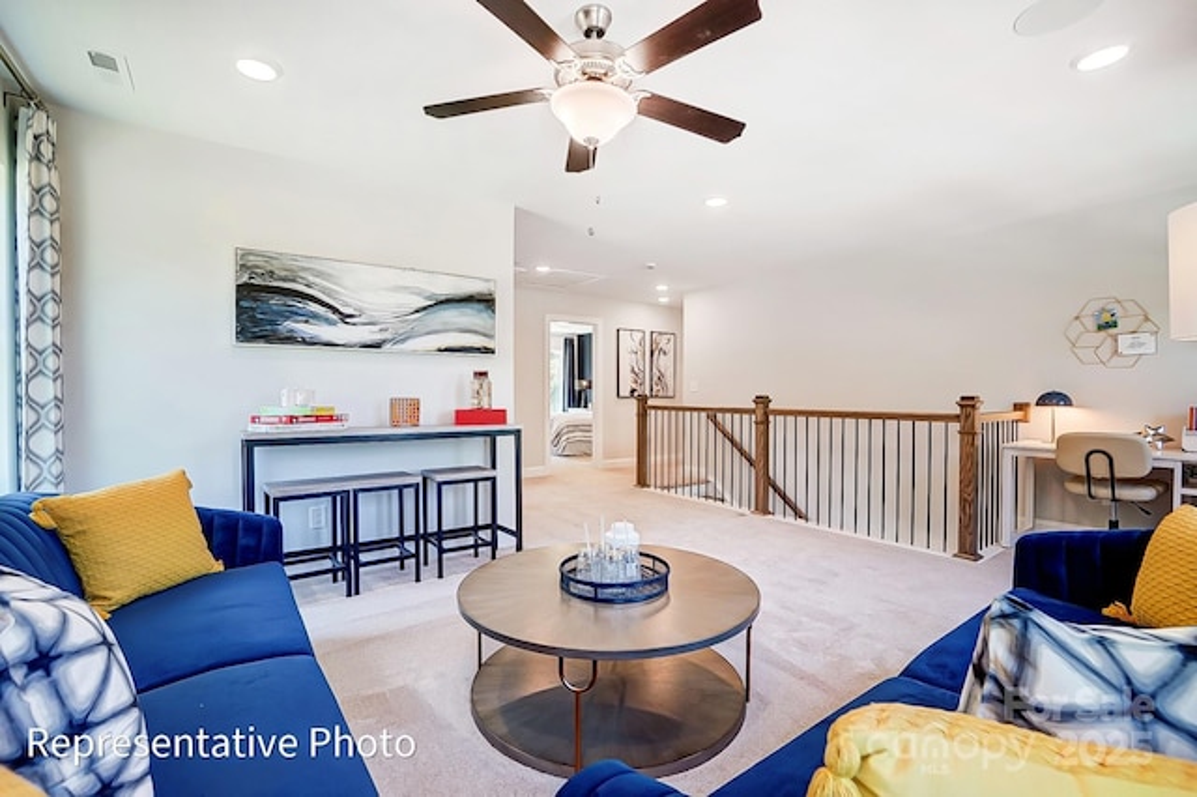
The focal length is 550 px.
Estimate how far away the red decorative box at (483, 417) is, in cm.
377.9
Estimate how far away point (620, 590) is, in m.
1.896
